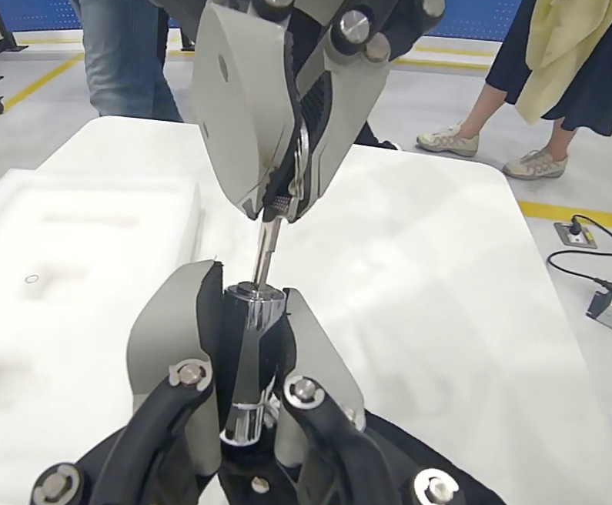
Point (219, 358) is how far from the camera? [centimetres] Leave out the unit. 10.1
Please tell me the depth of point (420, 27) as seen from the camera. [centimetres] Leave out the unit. 11.7
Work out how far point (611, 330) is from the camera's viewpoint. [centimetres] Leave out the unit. 112.5
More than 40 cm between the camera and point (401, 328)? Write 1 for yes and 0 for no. 0
